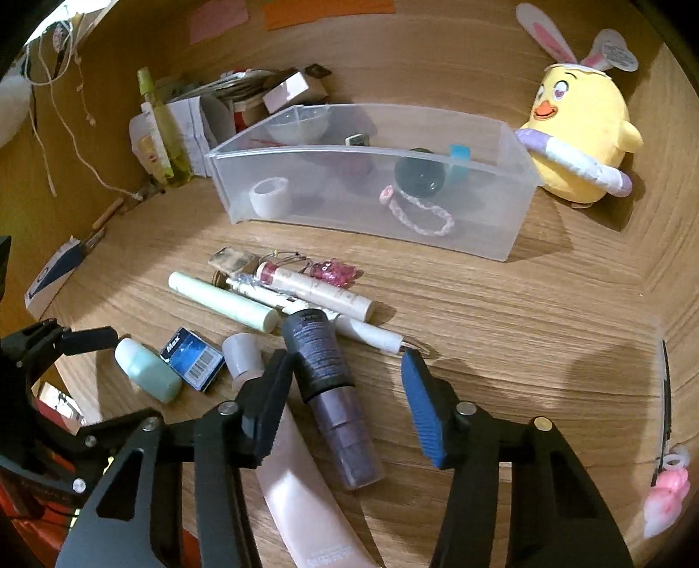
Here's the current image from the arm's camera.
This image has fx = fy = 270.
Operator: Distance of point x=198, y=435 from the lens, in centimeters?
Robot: It's roughly 6.1 centimeters from the lens.
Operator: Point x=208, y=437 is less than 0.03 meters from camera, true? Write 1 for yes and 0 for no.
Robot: 0
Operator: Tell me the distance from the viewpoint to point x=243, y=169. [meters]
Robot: Somewhere near 0.195 meters.
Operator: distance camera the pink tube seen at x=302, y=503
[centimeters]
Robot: The camera is 8.6 centimeters from the pink tube seen at x=302, y=503.
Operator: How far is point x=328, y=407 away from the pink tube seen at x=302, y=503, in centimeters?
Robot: Estimated: 4.6 centimeters.
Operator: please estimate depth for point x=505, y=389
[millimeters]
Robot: 120 millimeters or so.
